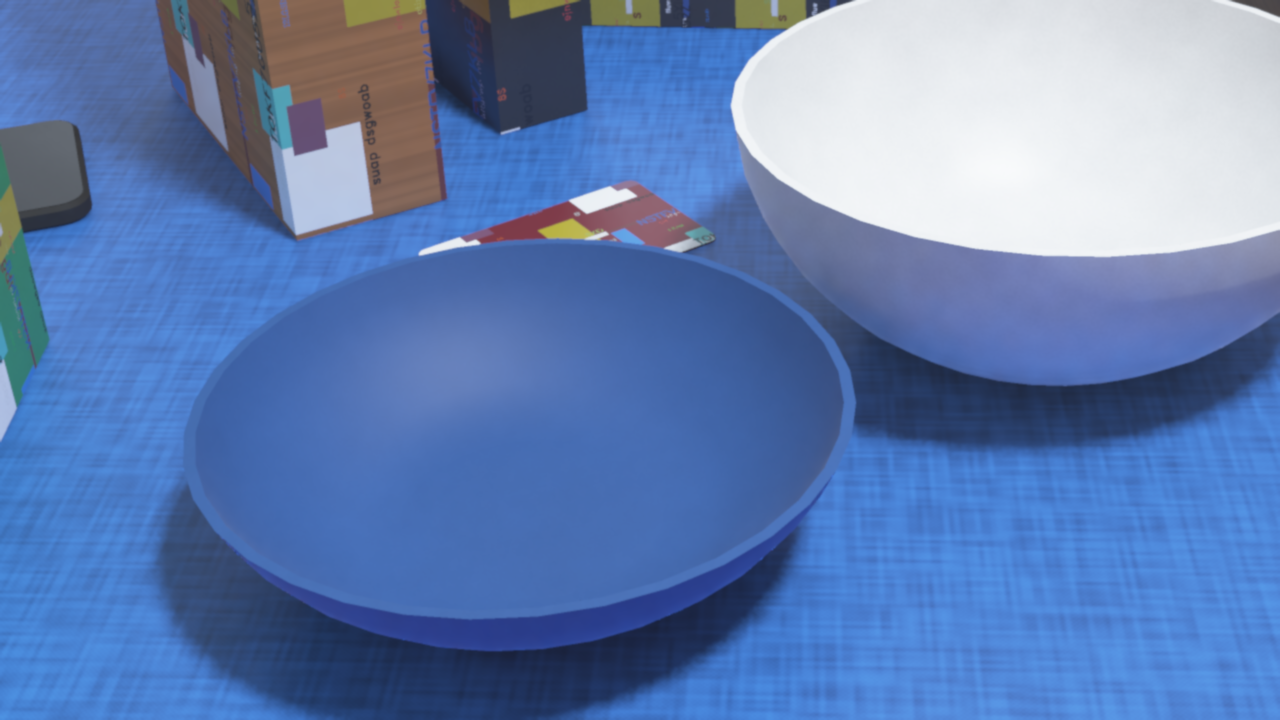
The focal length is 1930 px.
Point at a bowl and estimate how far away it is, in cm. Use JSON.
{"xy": [520, 440], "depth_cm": 54.5}
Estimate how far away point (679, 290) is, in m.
0.555
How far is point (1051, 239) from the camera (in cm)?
62.7
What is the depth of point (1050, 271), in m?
0.487
